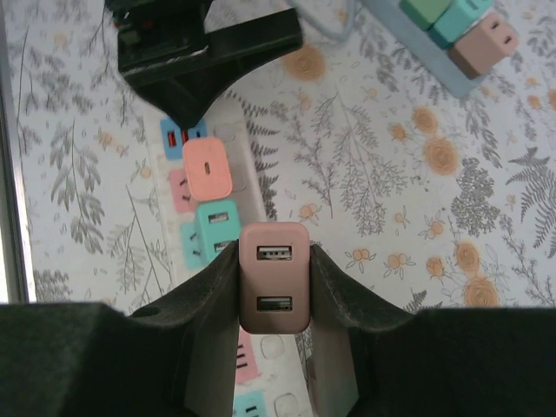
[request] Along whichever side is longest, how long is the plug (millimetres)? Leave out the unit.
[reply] 40
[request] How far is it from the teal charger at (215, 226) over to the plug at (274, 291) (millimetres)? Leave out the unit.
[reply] 98
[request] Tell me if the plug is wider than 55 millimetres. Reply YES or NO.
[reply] NO
